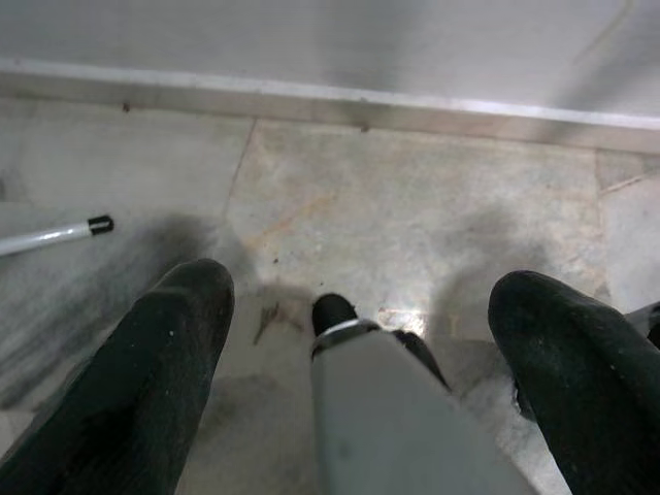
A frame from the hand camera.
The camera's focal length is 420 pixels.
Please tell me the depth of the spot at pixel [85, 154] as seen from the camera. About 65.6 centimetres
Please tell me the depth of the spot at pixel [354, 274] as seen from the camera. About 66.2 centimetres
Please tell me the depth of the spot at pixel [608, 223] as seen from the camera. About 68.1 centimetres
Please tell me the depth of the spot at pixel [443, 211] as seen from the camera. About 67.7 centimetres
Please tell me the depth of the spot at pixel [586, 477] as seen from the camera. About 6.9 centimetres
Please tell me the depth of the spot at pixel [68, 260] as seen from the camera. About 63.9 centimetres
